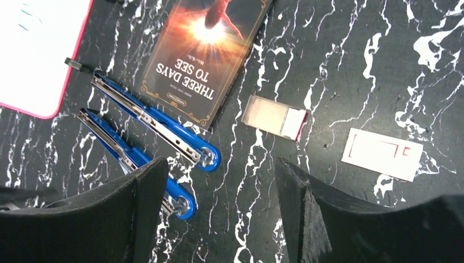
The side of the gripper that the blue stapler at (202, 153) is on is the left.
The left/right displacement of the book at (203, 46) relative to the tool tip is 31 mm left.
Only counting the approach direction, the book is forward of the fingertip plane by 243 mm.
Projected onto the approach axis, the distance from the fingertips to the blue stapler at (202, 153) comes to 104 mm.
